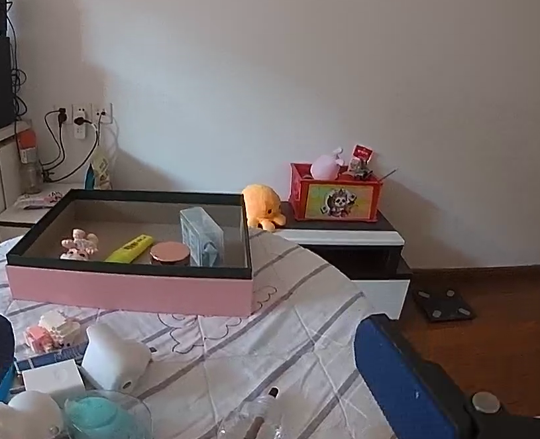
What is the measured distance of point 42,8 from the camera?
131.1cm

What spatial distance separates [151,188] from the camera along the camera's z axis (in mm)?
1640

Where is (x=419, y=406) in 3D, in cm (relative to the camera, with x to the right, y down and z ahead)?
(3.6, 4.1, 8.2)

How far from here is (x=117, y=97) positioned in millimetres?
1491

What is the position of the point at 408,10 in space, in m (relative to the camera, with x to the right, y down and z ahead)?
(0.628, -0.853, 1.501)

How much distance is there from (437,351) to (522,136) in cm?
112.3

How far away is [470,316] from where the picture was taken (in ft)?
5.521

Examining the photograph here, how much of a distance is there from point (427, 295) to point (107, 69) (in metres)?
1.727

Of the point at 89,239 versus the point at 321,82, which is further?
the point at 321,82

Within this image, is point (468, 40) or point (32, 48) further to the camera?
point (468, 40)

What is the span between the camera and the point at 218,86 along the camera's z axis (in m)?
1.528

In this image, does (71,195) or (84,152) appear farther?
(84,152)

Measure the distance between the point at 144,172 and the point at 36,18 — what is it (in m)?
0.812

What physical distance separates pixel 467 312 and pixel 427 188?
596mm

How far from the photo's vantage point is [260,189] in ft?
4.662

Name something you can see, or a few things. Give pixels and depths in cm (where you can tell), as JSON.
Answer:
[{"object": "clear plastic case", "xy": [203, 235]}, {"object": "yellow highlighter", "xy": [131, 247], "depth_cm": 52.7}, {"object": "pink box", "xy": [129, 286], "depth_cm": 41.5}, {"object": "round rose-gold lid", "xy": [170, 254], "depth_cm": 44.2}]

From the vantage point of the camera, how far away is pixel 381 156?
170.7 cm

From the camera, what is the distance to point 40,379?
281mm
